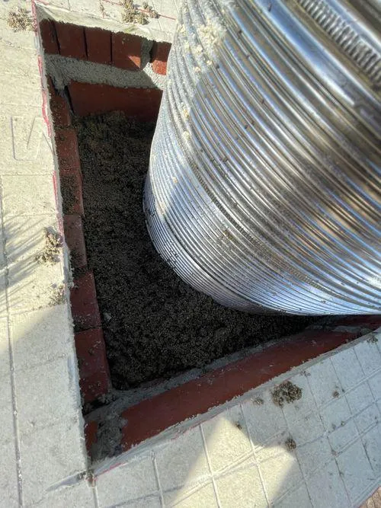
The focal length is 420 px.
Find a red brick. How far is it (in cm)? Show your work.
Position in the image: (224, 383)
Endpoints: (123, 431), (352, 333)
Size in the image = sqrt((352 - 123)**2 + (431 - 333)**2) = 249 px
Physical size ~ 51.0 cm
Distance from the camera = focal length * physical size / size in the image = 420 * 51.0 / 249 = 86.0 cm
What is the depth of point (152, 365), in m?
0.982
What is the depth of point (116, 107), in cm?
120.5
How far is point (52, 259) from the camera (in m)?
0.759
